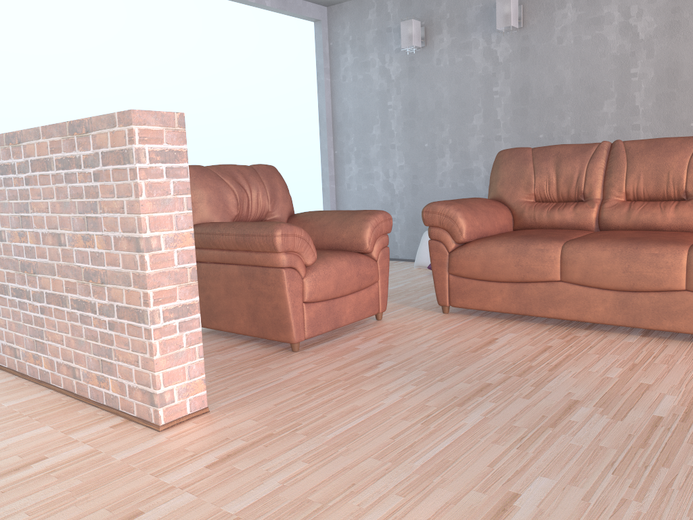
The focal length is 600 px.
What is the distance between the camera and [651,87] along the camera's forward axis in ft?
13.8

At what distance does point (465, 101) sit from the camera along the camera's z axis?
5.10m

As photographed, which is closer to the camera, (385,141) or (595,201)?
(595,201)

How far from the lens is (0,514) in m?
1.54

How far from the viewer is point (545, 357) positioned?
2617 mm

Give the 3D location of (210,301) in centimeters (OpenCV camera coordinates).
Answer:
(-71, 22, 312)

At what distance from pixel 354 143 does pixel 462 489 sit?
4.67 metres

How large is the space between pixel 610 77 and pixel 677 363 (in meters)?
2.64

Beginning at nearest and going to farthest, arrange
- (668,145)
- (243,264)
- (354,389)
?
(354,389), (243,264), (668,145)

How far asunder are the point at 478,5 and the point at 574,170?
204 centimetres

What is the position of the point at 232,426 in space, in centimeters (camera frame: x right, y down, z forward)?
(-39, 56, 203)

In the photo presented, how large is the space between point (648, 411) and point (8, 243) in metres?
2.59

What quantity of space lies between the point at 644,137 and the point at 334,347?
2.88 metres

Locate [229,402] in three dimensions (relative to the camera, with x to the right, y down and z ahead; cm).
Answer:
(-44, 53, 225)

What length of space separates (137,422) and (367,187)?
4094 millimetres

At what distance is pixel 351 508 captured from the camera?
1499 millimetres

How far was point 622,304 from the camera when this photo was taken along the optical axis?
113 inches

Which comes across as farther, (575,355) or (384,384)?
(575,355)

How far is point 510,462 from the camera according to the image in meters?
1.70

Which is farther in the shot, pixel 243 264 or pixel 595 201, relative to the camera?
pixel 595 201

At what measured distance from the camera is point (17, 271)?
8.37ft

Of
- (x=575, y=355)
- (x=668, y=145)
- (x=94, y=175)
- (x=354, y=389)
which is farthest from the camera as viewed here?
(x=668, y=145)

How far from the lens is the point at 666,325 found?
276 cm
